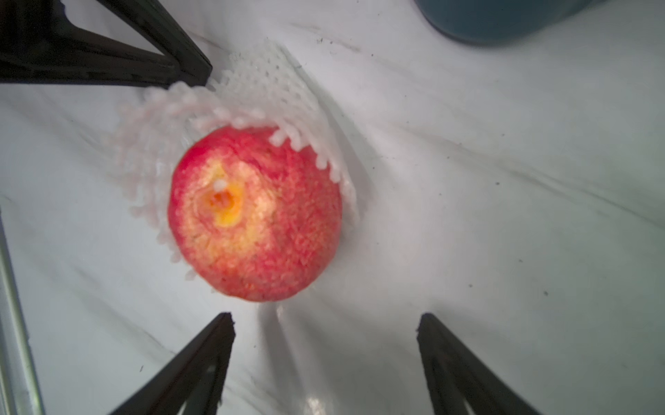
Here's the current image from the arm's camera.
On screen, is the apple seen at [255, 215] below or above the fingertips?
Above.
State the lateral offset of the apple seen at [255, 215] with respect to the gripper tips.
Left 2.3 cm.
